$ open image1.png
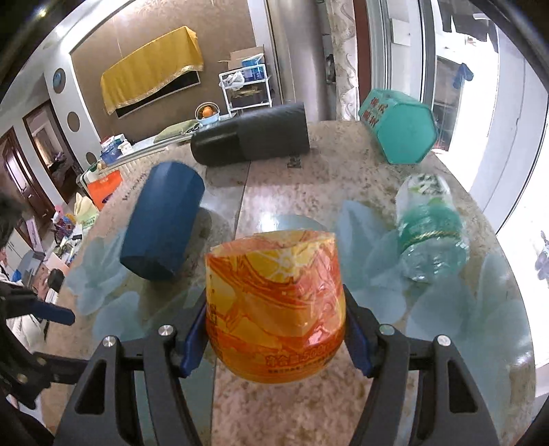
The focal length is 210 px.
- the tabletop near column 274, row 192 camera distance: 0.256 m
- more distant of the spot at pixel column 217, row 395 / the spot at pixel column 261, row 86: The spot at pixel column 261, row 86
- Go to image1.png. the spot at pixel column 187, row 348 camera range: 0.066 m
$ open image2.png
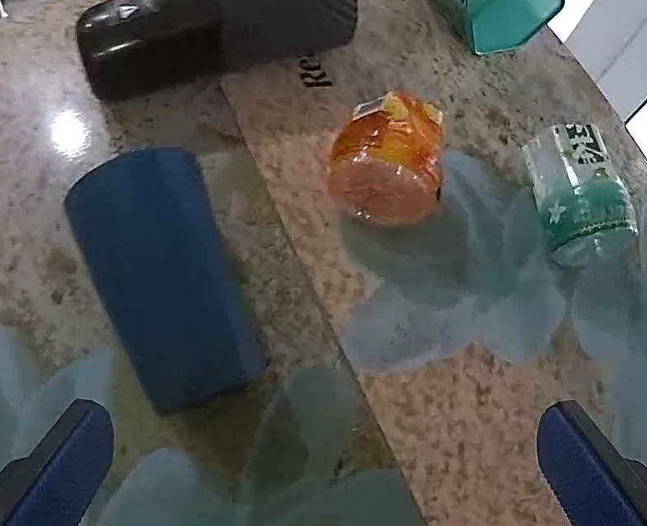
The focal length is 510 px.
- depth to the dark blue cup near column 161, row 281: 0.215 m
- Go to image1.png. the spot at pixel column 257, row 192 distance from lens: 0.261 m
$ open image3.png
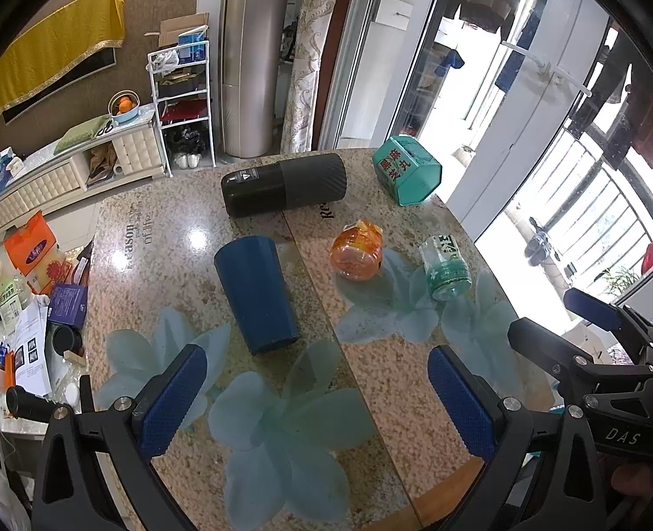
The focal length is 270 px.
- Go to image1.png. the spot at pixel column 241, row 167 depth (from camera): 0.309 m
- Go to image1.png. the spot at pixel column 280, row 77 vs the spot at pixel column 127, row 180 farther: The spot at pixel column 280, row 77
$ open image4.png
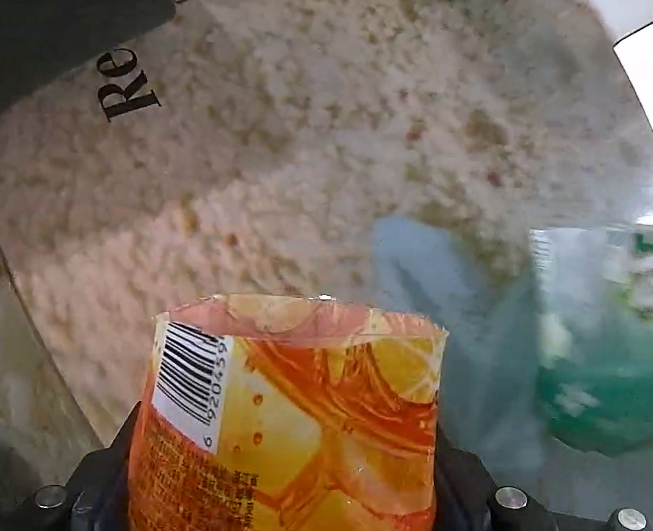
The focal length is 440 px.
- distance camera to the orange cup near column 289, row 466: 0.057 m
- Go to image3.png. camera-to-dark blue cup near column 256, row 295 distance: 0.258 m
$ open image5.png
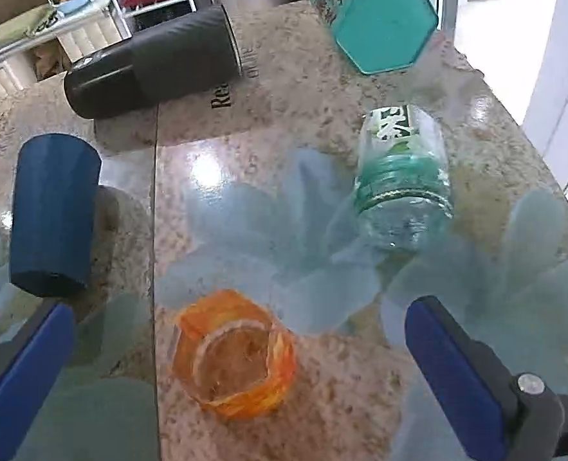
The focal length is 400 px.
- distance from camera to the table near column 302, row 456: 0.202 m
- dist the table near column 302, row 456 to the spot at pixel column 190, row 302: 0.127 m
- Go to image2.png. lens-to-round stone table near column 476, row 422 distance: 0.275 m
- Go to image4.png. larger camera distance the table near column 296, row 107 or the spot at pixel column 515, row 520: The table near column 296, row 107
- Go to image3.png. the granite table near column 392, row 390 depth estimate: 0.286 m
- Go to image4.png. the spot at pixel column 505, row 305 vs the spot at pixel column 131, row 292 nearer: The spot at pixel column 131, row 292
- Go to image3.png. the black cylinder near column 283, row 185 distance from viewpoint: 0.352 m
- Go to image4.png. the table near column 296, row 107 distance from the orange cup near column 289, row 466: 0.128 m
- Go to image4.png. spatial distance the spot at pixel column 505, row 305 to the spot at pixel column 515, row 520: 0.115 m
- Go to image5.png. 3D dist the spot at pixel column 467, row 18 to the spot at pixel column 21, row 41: 2.106 m
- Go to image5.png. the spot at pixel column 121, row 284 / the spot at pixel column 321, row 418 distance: 0.171 m
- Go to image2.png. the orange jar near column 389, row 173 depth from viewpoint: 0.257 m
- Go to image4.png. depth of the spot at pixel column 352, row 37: 0.160 m
